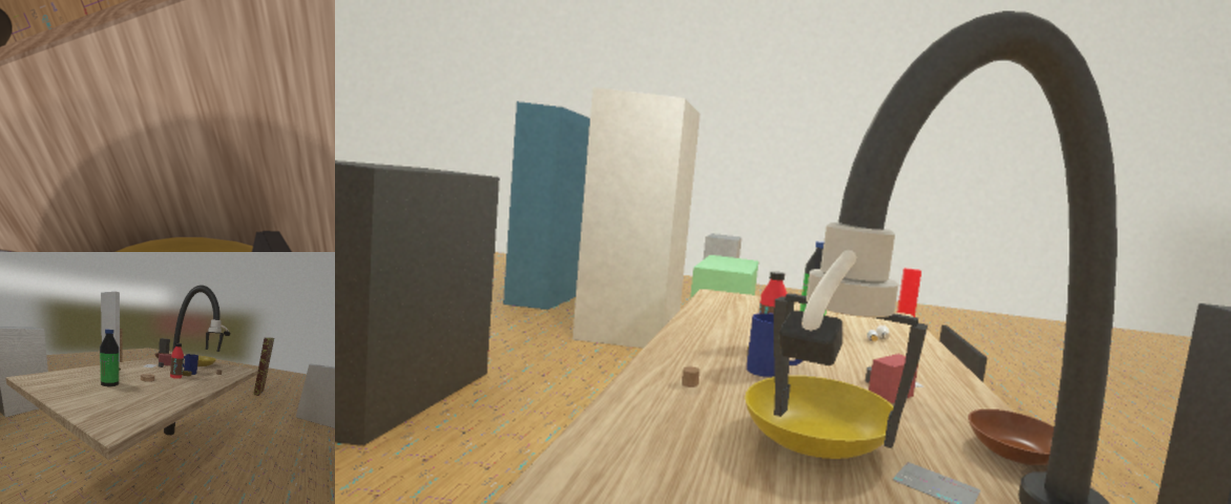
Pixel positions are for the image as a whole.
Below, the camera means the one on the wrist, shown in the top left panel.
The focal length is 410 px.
### What depth would a depth sensor at the camera report for the point at column 282, row 187?
approximately 25.5 cm

### Report the depth difference of the point at column 248, row 174 with respect to the point at column 106, row 19.
approximately 5.2 cm

### Tell me the distance between the camera and the point at column 33, row 197.
approximately 23.6 cm

